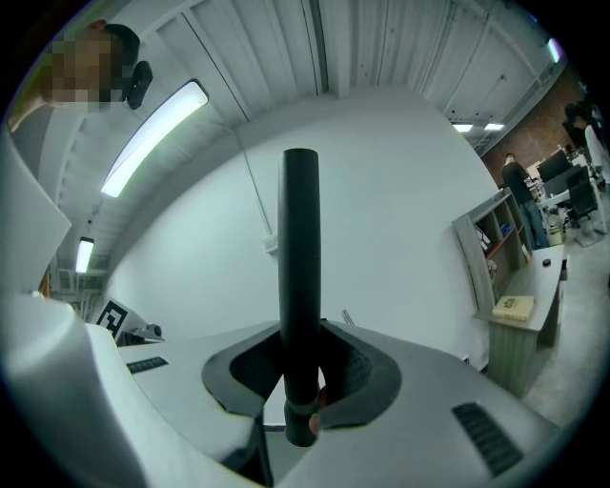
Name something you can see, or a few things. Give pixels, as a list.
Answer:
- black nozzle (299,276)

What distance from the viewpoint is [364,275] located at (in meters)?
0.733

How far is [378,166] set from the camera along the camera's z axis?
2.669 feet

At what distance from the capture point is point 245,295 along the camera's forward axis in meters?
0.804

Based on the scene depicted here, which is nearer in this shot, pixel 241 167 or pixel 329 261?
pixel 329 261

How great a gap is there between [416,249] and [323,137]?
0.976 metres

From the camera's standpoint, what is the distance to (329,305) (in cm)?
73.4

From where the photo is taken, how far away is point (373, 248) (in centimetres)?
74.8

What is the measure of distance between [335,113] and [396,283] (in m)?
1.348

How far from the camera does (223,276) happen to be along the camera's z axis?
84.7 cm

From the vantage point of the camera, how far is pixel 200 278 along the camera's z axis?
0.874 metres

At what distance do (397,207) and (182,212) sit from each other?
1641mm

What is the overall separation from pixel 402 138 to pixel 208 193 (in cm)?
157.2

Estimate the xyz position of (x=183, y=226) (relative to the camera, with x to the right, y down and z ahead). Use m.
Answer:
(-1.017, -0.158, 0.978)

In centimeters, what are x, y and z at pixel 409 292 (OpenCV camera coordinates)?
(57.3, 26.0, 67.6)

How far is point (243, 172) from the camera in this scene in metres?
0.957

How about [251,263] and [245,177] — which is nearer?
[251,263]

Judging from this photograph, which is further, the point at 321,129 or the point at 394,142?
the point at 321,129
